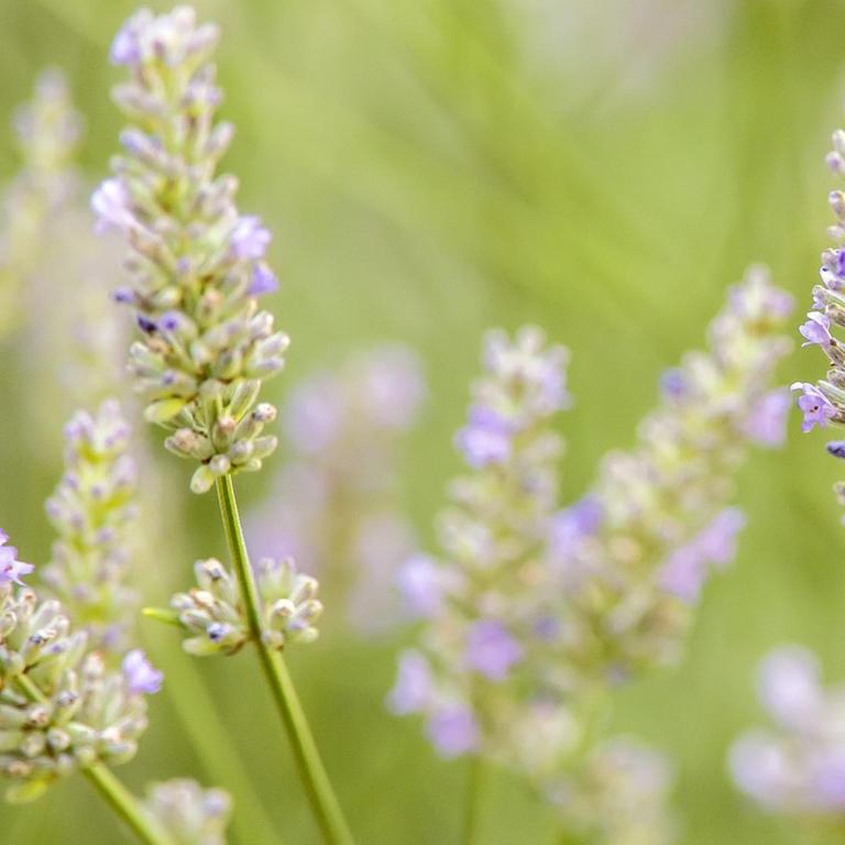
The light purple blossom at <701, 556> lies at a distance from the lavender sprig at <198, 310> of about 76 millimetres.
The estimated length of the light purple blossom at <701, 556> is 12 millimetres.
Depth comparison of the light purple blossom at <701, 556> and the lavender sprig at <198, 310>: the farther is the light purple blossom.
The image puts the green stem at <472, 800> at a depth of 218 millimetres.
